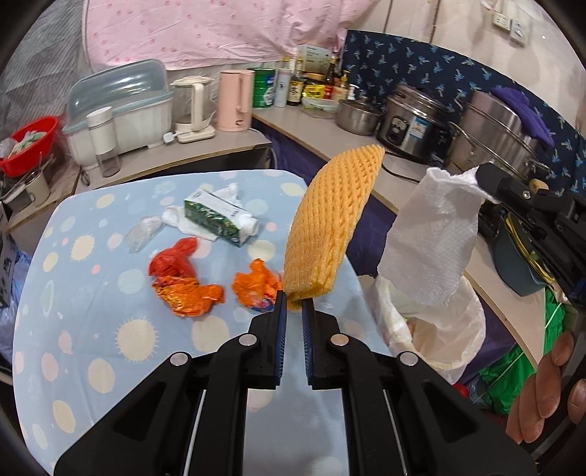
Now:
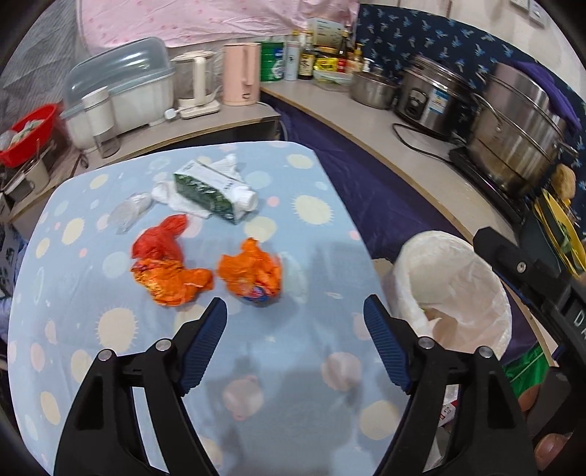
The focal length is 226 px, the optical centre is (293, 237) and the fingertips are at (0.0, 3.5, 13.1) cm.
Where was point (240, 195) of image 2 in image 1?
[245, 222]
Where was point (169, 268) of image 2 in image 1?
[188, 284]
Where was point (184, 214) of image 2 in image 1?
[194, 237]
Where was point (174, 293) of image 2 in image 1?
[193, 305]
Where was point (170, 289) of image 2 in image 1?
[189, 302]
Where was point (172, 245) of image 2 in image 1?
[186, 264]
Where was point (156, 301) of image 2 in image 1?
[175, 312]
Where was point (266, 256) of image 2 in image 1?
[270, 274]
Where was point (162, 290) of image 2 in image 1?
[182, 303]
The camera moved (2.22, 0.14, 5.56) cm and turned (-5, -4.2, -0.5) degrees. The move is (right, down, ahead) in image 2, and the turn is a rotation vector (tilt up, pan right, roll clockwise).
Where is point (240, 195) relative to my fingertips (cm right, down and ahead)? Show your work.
Same point in image 1: (245, 222)
Lens distortion: small
Without the rotation = (245, 222) rotated by (5, 4.2, 0.5) degrees = (262, 202)
Shift in x = 262 - 240 = 22 px
Pixels from centre = 262 - 293 = -31 px
Depth = (focal length × move right - pixels from centre × move ahead) / shift = (226 × 2.22 - (-31) × 5.56) / 22 = (501.72 - (-172.36)) / 22 = 674.08 / 22 = 30.6 cm
Right of the camera ≈ -7.4 cm
Down from the camera ≈ -5.9 cm
Offset = (right, down, depth) - fingertips = (-7.4, -5.9, 30.6) - (0.0, 3.5, 13.1) = (-7.4, -9.4, 17.5) cm
Between the fingers? no
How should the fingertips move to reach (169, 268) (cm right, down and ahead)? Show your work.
Same point in image 1: (188, 284)
Lens distortion: too large to triangulate
Depth ≈ 22.5 cm
Right of the camera ≈ -14.0 cm
Down from the camera ≈ 3.5 cm
Offset = (right, down, depth) - fingertips = (-14.0, 3.5, 22.5) - (0.0, 3.5, 13.1) = (-14.0, 0.0, 9.4) cm
Between the fingers? no
